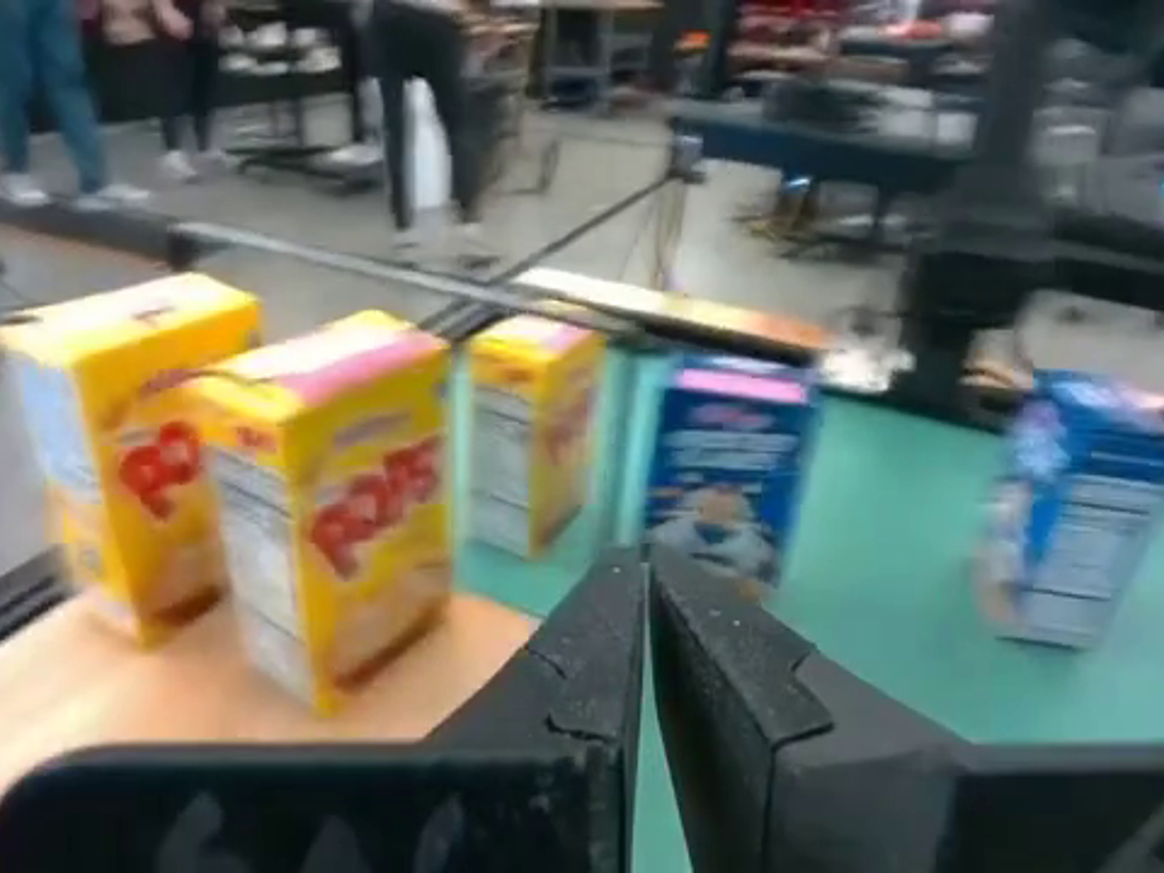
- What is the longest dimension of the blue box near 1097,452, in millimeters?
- about 130 mm
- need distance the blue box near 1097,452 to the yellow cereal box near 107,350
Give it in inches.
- about 15.3 in
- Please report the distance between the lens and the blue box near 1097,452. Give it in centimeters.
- about 34.1 cm
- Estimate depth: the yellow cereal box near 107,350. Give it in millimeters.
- about 241 mm
